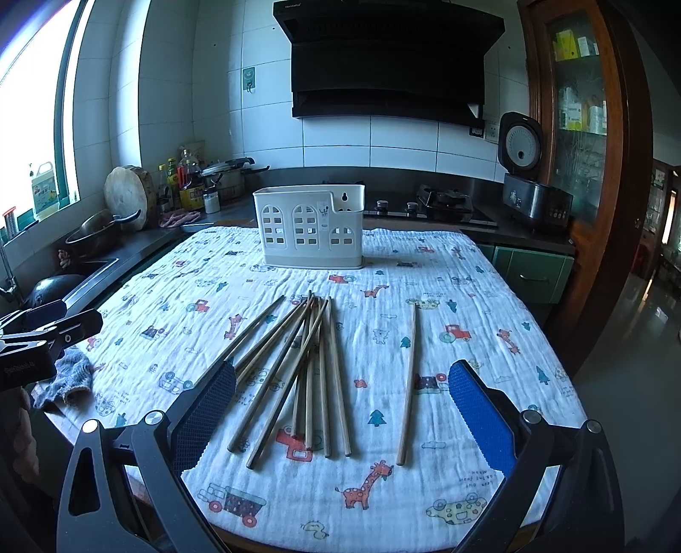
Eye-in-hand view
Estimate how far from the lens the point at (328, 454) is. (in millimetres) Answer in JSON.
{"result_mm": 186}
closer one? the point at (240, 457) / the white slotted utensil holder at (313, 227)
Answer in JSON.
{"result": "point at (240, 457)"}
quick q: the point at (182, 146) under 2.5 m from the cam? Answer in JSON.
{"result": true}
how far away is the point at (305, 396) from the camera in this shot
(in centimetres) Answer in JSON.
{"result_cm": 23.8}
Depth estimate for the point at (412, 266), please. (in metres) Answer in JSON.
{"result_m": 0.485}
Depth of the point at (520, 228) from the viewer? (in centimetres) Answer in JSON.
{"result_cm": 82.1}
